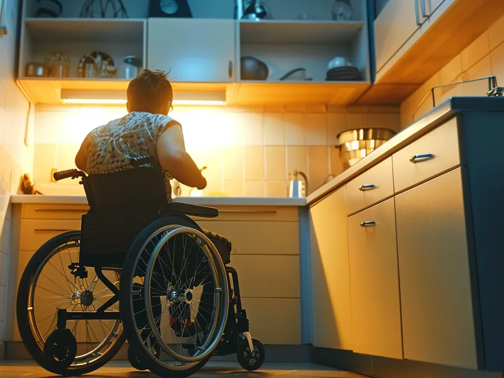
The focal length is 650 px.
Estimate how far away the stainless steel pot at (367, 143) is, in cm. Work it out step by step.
Edges: (343, 165), (394, 131)
Physical size ≈ 33.0 cm
Size in the image = √((394 − 343)² + (165 − 131)²) = 61 px
Depth = focal length × physical size / size in the image = 650 × 33.0 / 61 = 351.6 cm
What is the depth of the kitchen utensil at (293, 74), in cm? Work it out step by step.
Edges: (278, 78), (312, 79)
Physical size ≈ 19.0 cm
Size in the image = √((312 − 278)² + (79 − 78)²) = 34 px
Depth = focal length × physical size / size in the image = 650 × 19.0 / 34 = 363.2 cm
